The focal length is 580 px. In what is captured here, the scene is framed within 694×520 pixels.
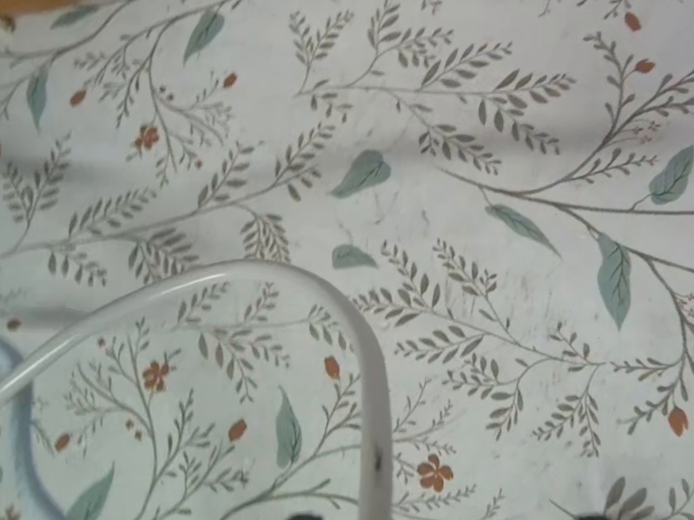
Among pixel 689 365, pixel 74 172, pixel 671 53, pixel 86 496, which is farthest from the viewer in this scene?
pixel 74 172

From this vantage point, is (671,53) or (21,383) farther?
(21,383)

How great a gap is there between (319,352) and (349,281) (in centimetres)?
3.4

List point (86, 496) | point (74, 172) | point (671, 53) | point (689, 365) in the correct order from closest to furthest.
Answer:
point (689, 365) < point (671, 53) < point (86, 496) < point (74, 172)

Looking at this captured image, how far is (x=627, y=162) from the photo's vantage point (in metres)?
0.258

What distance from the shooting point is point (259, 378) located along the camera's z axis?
0.952 ft

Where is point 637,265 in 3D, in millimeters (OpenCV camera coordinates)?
(135, 2, 251)

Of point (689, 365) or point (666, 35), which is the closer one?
point (689, 365)

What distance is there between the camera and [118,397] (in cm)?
30.7

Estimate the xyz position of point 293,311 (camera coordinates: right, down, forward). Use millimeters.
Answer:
(-23, 22, 291)

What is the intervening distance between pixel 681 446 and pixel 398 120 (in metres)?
0.193

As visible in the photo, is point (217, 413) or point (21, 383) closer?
point (217, 413)

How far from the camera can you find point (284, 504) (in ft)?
0.909

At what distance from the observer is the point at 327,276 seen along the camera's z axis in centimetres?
28.9

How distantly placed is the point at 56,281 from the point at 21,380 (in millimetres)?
46

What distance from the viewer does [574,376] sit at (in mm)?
251

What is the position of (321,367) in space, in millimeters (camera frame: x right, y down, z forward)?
(-9, 46, 283)

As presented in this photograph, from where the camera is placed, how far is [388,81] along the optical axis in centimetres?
29.8

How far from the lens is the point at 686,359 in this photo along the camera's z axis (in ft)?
0.784

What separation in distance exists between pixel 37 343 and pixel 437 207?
0.682 feet

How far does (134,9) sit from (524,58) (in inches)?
8.62

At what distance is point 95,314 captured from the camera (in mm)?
315

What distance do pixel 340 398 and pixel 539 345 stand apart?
0.310 ft
